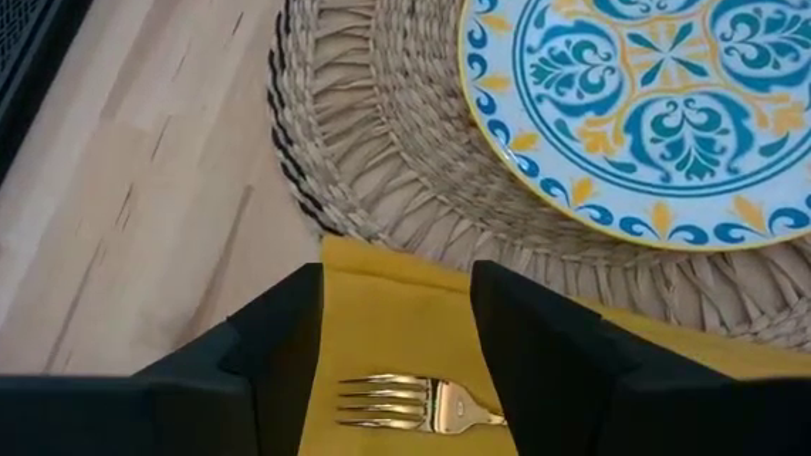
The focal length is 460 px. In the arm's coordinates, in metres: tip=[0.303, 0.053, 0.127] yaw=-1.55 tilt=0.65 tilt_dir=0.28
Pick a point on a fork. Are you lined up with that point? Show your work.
Fork: at (421, 402)
Where the gripper would land if lowered vertically: (429, 310)
Offset right in the image ≈ -0.006 m
Offset up in the image ≈ -0.043 m
Image right, in the arm's axes = (cos(yaw), sin(yaw)) = (cos(-1.55), sin(-1.55)) = (0.021, -1.000)
Image up, in the arm's axes = (-sin(yaw), cos(yaw)) = (1.000, 0.021)
Move = offset right × image right + offset up × image up = -0.006 × (0.021, -1.000) + (-0.043) × (1.000, 0.021) = (-0.043, 0.005) m
Target = tip + move = (0.303, 0.053) + (-0.043, 0.005) = (0.260, 0.058) m
Distance to move = √((-0.043)² + 0.005²) = 0.043 m
Lined up (within 0.02 m)? 0.043 ≥ 0.02, so no
